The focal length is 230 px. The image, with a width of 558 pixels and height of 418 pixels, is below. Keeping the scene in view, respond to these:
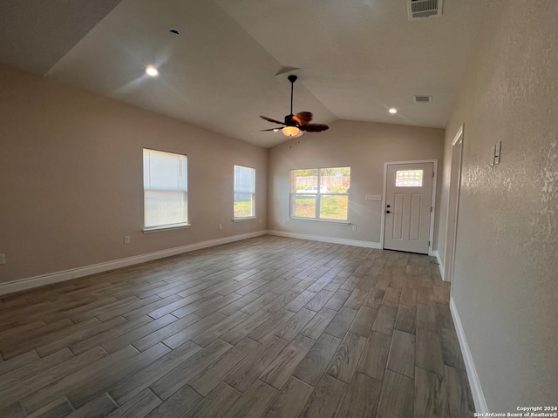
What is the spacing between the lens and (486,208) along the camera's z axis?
1.58 metres

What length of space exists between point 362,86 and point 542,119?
9.53ft

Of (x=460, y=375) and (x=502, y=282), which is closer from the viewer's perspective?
(x=502, y=282)

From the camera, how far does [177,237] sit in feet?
15.5

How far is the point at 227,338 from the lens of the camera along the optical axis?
203 cm

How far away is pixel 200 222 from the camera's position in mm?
5152

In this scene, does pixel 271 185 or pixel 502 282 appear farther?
pixel 271 185

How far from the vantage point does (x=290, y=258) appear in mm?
4566

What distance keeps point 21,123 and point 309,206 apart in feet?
17.9

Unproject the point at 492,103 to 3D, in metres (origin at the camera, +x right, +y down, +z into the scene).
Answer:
(1.46, -0.72, 1.59)

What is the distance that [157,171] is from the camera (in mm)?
4328

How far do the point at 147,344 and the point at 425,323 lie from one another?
258 cm

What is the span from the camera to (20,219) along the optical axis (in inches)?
113

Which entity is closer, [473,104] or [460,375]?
[460,375]

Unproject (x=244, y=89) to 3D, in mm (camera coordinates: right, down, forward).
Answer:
(-566, -1971, 3812)

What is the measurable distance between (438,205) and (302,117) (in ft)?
11.3

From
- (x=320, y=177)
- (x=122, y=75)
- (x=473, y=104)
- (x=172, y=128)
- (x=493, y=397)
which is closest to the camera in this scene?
(x=493, y=397)

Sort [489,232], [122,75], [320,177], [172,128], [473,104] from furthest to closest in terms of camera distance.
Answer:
[320,177] → [172,128] → [122,75] → [473,104] → [489,232]

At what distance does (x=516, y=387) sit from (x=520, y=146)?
1.07 meters

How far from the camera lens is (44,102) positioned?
9.77 feet

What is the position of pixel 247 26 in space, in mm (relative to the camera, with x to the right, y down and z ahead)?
(-349, -2001, 2541)

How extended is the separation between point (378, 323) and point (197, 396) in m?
1.72

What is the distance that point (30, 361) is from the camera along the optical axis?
1.71m
